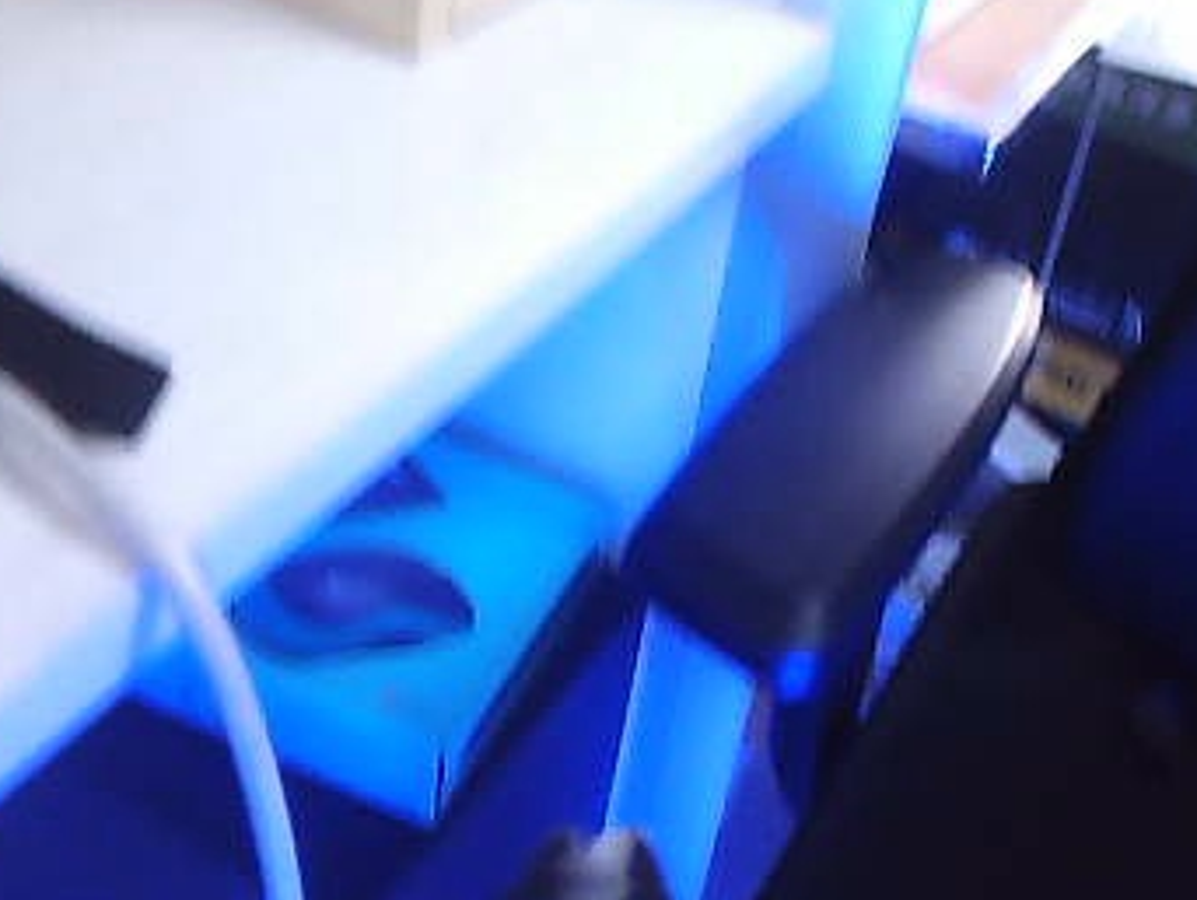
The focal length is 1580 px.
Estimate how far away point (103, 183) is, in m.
0.419
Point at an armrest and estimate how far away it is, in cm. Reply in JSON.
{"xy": [775, 548], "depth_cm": 48.1}
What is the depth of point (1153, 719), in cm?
69.6
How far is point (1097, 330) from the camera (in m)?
1.306
